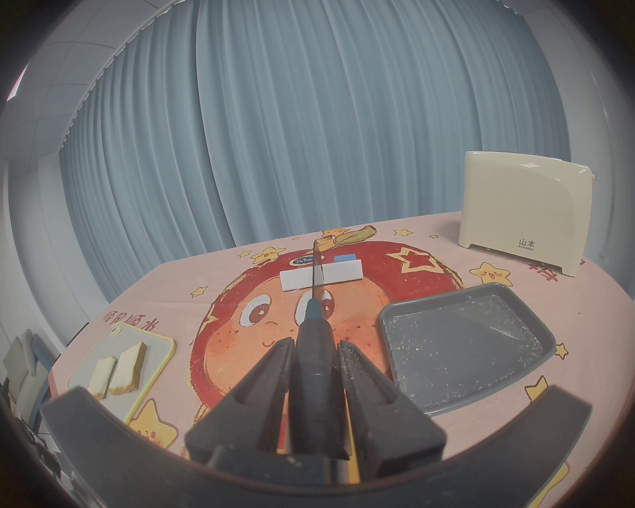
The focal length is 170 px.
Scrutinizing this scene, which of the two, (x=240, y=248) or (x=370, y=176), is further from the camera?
(x=370, y=176)

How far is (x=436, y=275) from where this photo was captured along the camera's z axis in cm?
20.0

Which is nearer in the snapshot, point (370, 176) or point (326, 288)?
point (326, 288)

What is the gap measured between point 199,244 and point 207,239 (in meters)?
0.086

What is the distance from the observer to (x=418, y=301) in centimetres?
15.6

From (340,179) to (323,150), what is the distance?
0.561 ft

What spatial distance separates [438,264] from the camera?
0.221 meters

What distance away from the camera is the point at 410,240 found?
308 millimetres

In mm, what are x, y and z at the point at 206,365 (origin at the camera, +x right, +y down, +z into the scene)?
(-116, 117, 142)

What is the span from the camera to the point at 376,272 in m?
0.241

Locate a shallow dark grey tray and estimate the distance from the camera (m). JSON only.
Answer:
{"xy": [463, 344], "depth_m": 0.108}

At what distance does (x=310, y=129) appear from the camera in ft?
2.463

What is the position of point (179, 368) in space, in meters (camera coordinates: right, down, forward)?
(-0.153, 0.128, 0.137)

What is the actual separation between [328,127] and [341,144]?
11.1cm

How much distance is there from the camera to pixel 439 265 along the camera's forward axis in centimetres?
21.7

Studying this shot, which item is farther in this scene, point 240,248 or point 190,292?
point 240,248

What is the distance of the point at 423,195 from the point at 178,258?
1.774 metres

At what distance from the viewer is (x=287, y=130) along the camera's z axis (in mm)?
752
